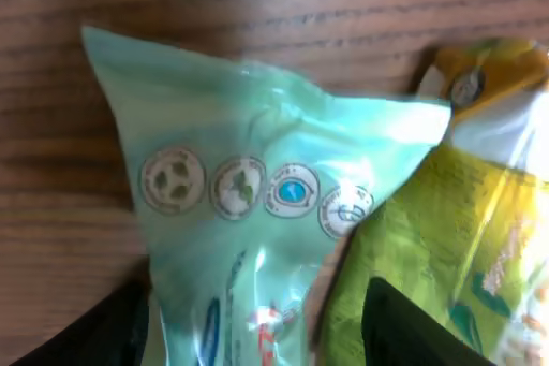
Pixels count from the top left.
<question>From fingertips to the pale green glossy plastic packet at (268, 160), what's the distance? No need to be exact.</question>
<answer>Approximately 0.04 m.</answer>
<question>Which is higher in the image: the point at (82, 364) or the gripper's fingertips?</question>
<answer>The gripper's fingertips.</answer>
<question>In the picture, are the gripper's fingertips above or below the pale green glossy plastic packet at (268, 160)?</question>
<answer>Below.</answer>
